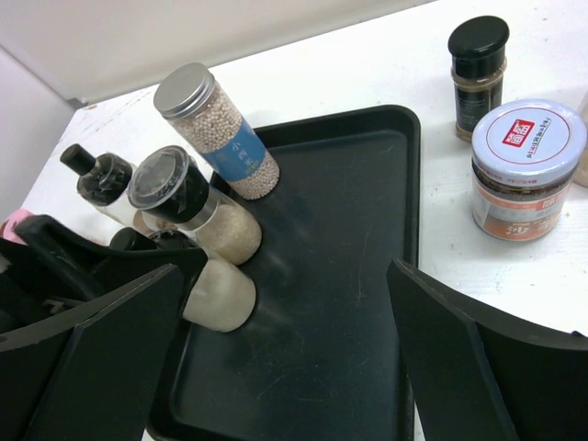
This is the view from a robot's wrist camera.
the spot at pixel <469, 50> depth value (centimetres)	26
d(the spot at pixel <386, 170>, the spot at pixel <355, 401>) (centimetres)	22
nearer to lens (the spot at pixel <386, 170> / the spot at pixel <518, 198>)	spot at pixel <518, 198>
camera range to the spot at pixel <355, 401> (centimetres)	28
